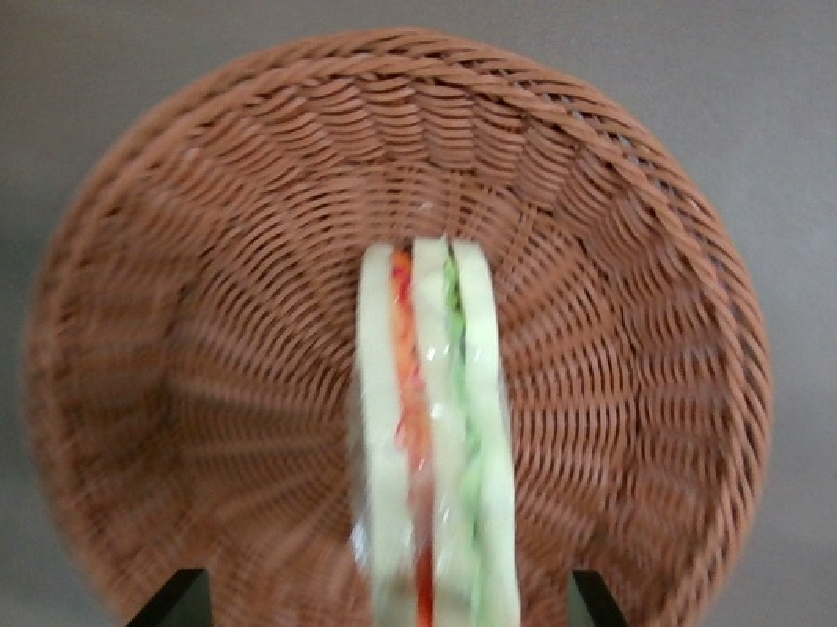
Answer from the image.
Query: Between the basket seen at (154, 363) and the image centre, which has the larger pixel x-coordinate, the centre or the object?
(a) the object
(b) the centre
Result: b
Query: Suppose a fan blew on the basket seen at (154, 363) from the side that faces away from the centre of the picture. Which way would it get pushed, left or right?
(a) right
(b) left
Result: a
